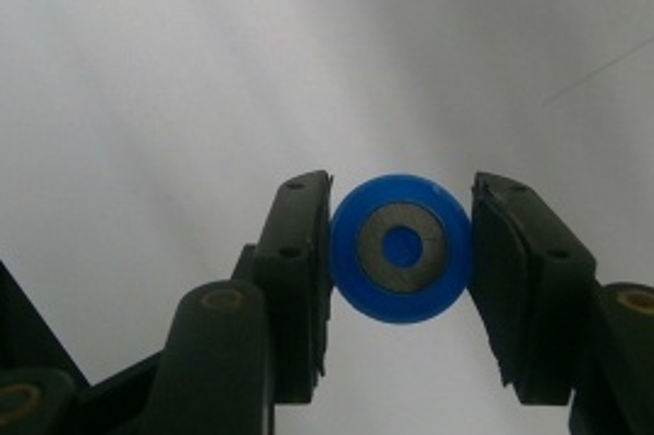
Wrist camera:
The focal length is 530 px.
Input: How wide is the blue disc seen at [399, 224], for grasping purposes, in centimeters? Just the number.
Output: 2.3
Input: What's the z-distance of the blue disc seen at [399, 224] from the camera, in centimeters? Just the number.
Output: 8.9
